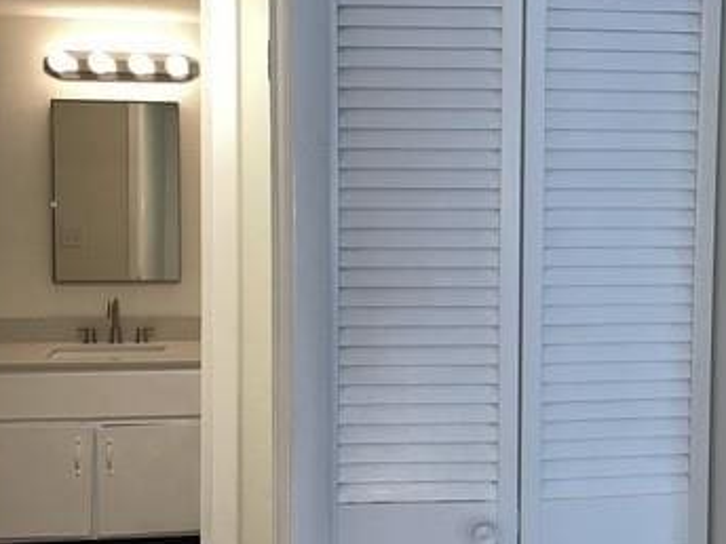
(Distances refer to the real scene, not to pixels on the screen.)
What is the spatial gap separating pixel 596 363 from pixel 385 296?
32 cm

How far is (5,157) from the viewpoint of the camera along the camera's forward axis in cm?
386

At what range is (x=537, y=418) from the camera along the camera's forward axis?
1.27 metres

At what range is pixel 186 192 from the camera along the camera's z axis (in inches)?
154

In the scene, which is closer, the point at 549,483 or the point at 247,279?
the point at 549,483

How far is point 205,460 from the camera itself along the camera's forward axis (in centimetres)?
275

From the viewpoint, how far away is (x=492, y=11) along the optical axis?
122 cm

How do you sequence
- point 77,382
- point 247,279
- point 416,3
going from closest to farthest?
point 416,3 < point 247,279 < point 77,382

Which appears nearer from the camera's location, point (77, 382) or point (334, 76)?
point (334, 76)

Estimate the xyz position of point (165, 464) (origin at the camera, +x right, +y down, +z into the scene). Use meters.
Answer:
(-0.74, 0.73, 3.55)

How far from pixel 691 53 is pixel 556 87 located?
0.21m

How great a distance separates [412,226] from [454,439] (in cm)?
31

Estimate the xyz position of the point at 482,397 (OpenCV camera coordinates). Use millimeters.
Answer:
(170, 177, 1276)

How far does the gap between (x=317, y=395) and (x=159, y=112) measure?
2833 mm

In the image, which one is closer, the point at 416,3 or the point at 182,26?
the point at 416,3

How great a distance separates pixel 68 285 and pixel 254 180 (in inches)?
60.8

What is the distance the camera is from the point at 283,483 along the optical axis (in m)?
1.32

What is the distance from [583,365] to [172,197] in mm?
2866

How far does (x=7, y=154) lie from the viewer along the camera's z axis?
3.86 metres

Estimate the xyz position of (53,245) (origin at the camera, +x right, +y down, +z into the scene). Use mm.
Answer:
(-1264, -112, 3875)

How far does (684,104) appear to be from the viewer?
1253 millimetres

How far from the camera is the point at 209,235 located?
106 inches

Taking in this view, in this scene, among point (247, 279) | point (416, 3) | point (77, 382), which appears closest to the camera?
point (416, 3)
